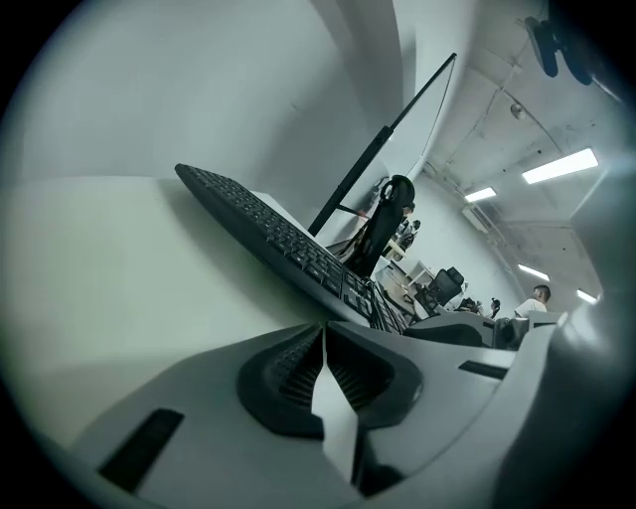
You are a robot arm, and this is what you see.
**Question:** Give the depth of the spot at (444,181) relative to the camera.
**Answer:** about 3.514 metres

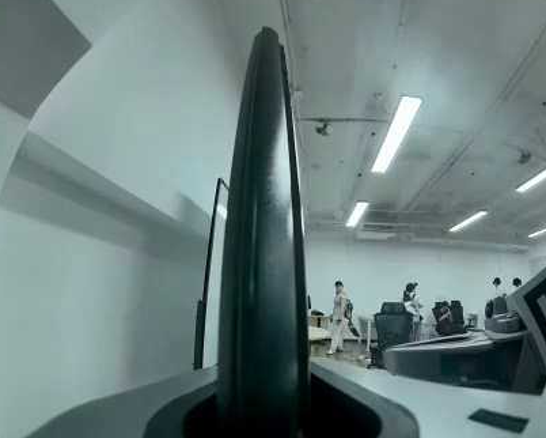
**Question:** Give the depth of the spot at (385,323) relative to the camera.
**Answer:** about 2.409 metres

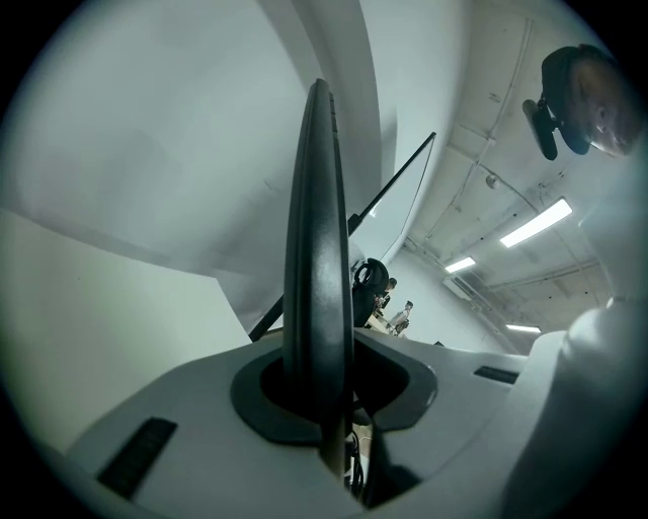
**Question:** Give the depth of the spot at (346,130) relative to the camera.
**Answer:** about 0.540 metres

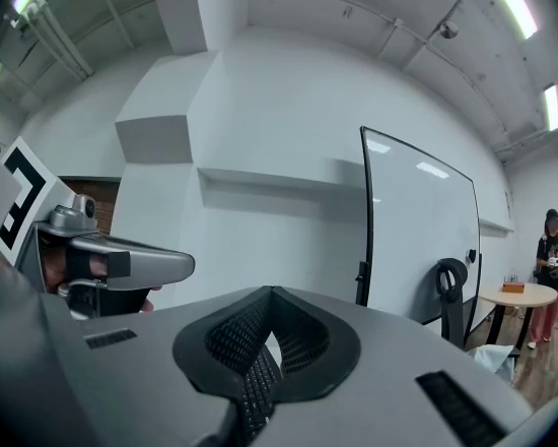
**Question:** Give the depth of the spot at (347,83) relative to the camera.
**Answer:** about 0.786 metres

